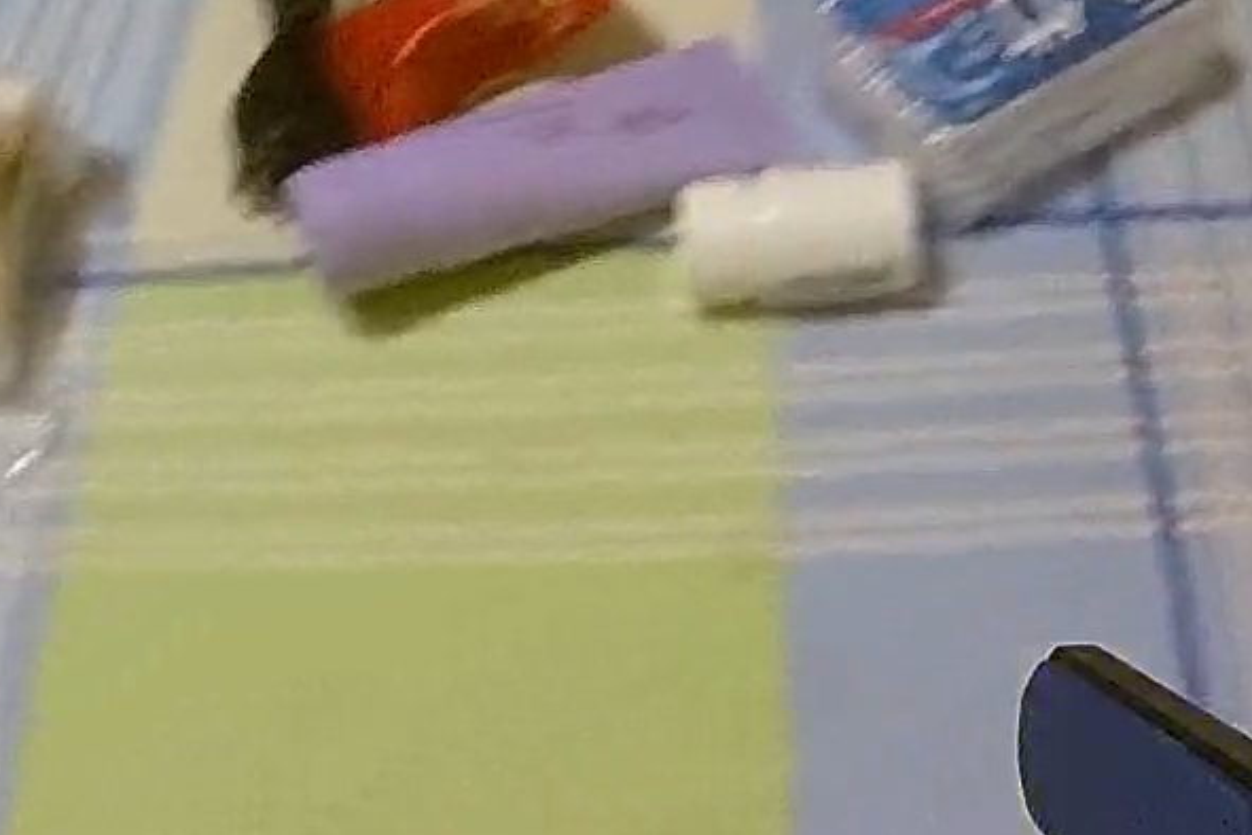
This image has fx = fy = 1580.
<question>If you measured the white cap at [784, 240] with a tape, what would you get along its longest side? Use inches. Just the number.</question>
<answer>2.0</answer>
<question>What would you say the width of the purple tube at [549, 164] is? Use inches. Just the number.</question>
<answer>1.3</answer>
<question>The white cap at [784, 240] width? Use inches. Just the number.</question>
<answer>1.1</answer>
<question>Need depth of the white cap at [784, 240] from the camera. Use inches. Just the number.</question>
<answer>12.5</answer>
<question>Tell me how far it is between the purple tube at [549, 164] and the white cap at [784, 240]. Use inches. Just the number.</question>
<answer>2.1</answer>
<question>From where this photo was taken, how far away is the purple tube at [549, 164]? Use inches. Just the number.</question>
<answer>13.3</answer>
